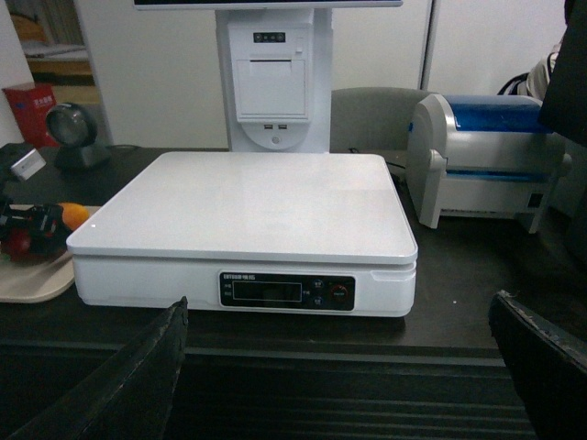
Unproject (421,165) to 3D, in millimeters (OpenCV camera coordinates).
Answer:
(187, -97, 570)

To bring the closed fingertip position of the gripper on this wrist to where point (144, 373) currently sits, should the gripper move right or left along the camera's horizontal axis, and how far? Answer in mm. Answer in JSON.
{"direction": "left", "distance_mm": 41}

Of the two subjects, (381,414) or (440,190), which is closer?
(381,414)

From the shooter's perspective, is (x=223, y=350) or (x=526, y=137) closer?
(x=223, y=350)

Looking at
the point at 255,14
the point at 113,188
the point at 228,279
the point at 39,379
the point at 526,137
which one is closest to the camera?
the point at 228,279

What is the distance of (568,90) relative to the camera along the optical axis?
17.13 inches

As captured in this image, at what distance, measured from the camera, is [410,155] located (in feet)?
2.190

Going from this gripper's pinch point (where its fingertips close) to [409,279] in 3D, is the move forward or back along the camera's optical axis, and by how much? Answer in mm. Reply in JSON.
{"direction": "forward", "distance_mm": 261}

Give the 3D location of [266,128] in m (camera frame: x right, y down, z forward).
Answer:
(-0.058, -0.172, 0.640)

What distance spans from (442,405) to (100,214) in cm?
44.3

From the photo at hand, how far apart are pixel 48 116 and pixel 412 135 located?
0.718m

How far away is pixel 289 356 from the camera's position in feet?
1.260

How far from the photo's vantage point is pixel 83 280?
381 mm

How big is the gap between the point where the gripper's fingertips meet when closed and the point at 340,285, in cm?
26.4

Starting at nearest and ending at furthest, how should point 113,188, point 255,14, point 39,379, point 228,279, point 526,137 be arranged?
point 228,279 → point 39,379 → point 526,137 → point 255,14 → point 113,188

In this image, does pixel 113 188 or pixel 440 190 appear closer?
pixel 440 190

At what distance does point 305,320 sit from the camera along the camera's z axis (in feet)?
1.301

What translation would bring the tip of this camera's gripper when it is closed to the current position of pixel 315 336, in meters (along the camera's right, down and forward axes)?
(0.006, 0.088, 0.275)

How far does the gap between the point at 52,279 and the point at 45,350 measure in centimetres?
9.8

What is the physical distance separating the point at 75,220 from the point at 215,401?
31.3 centimetres

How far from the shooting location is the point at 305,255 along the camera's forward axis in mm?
353

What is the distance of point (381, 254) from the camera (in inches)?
13.82

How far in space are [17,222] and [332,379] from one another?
408mm

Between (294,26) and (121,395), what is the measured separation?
0.578 m

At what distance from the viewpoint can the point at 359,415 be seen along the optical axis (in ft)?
1.395

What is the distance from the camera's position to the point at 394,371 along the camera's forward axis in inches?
15.35

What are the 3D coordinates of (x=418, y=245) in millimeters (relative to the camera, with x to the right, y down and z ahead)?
(168, 24, 524)
